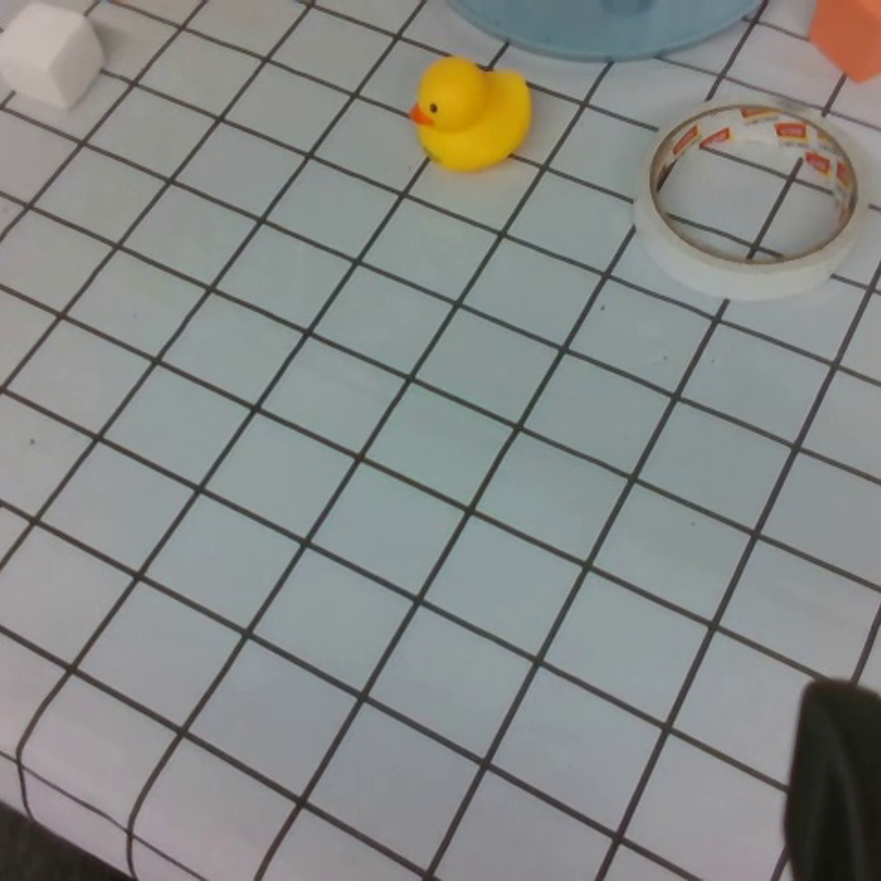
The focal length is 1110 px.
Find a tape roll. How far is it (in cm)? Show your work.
Position in the image: (725, 123)
Edges: (637, 189), (864, 215)
Span in pixels = sqrt((864 - 637)^2 + (215 - 189)^2) = 228 px
Physical span: about 9.1 cm
Distance = focal length * physical span / span in pixels = 1110 * 9.1 / 228 = 44.3 cm
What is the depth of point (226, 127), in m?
0.51
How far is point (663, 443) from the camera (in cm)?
42.7
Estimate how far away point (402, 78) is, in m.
0.52
